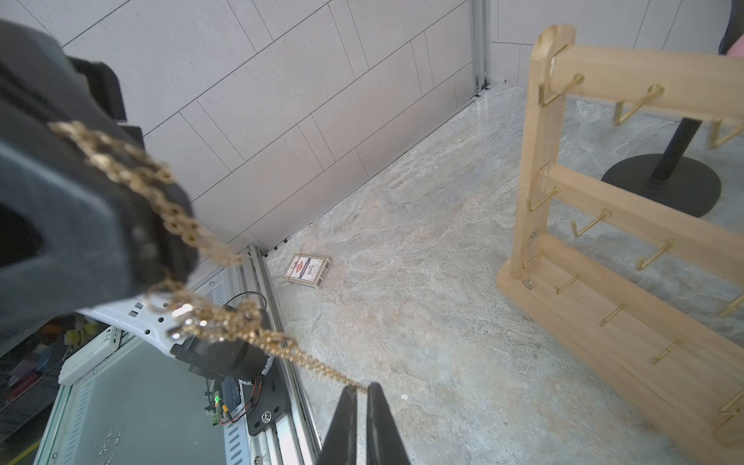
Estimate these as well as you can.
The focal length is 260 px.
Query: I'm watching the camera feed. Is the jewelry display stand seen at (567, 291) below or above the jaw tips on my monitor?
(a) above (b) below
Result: (a)
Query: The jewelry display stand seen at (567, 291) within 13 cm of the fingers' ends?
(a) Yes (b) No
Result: (b)
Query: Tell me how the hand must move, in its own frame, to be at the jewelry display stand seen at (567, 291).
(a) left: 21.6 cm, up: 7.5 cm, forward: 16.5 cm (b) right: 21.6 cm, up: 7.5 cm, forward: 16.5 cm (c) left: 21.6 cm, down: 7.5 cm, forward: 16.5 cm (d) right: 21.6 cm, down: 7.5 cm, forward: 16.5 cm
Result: (d)
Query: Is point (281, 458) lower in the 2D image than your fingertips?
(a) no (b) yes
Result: (b)
